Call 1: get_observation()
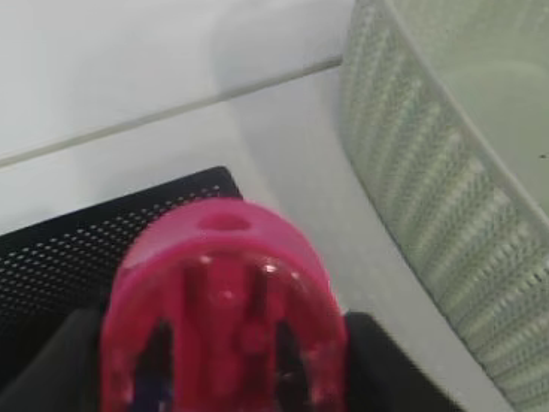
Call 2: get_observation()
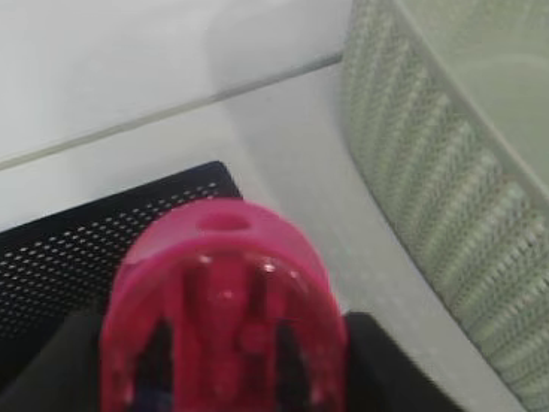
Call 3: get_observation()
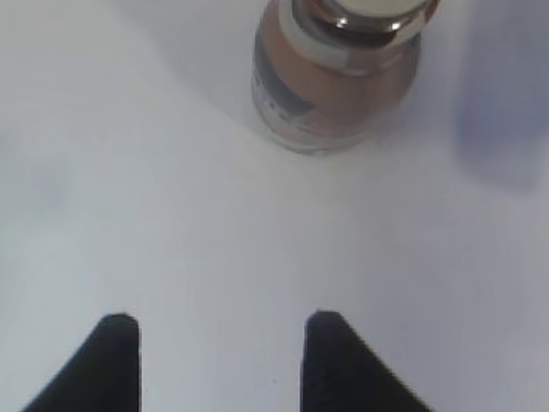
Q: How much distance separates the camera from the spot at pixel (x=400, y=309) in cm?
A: roughly 32.3cm
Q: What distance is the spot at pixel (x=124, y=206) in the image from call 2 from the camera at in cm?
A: roughly 16.0cm
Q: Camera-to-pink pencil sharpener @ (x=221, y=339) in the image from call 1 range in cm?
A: roughly 10.3cm
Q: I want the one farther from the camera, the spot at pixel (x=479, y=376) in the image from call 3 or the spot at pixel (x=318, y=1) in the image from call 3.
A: the spot at pixel (x=479, y=376) in the image from call 3
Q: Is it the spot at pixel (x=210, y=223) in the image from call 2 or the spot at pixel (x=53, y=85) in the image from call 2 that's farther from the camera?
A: the spot at pixel (x=53, y=85) in the image from call 2
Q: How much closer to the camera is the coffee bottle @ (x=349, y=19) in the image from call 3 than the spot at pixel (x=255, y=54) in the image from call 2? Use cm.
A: 15.8cm
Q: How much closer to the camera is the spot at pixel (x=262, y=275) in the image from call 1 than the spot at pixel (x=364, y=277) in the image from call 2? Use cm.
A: 18.4cm
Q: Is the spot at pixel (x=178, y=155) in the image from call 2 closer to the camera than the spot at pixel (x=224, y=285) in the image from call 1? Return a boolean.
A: false
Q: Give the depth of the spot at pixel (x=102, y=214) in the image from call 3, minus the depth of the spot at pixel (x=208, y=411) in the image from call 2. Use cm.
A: 21.1cm
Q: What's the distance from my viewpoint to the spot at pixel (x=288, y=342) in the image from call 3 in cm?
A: roughly 32.0cm
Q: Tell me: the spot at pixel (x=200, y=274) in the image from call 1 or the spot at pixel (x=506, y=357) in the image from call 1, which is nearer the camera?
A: the spot at pixel (x=200, y=274) in the image from call 1
